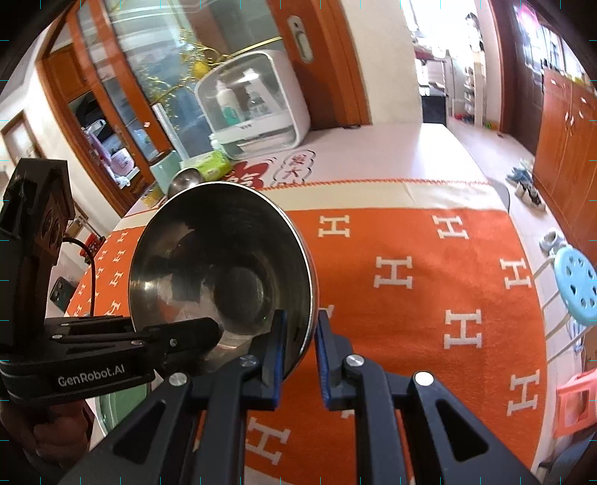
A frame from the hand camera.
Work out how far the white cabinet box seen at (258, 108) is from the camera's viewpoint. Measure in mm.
around 497mm
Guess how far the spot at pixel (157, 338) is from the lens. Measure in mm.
around 96mm
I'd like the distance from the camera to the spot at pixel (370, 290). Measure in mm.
around 252mm
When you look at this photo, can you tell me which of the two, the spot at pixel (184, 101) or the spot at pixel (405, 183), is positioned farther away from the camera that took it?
the spot at pixel (184, 101)
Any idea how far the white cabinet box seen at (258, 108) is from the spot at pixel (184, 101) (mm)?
around 391mm
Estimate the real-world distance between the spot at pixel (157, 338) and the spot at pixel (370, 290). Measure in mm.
around 220mm
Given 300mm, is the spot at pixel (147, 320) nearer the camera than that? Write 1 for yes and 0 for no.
1
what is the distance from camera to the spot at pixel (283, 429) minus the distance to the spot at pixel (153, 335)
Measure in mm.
around 83mm
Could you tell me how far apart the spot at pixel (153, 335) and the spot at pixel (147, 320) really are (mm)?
around 45mm
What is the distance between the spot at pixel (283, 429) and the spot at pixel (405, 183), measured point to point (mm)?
around 399mm
